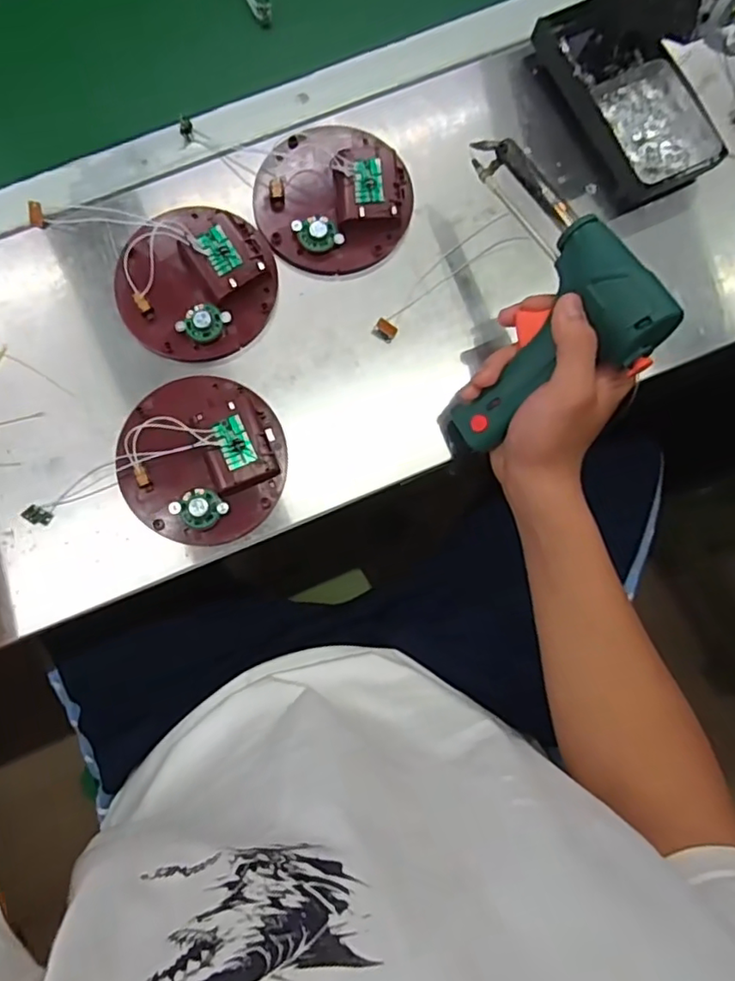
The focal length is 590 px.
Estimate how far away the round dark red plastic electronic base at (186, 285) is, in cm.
43.9
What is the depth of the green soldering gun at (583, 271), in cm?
39.6
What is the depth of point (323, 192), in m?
0.442
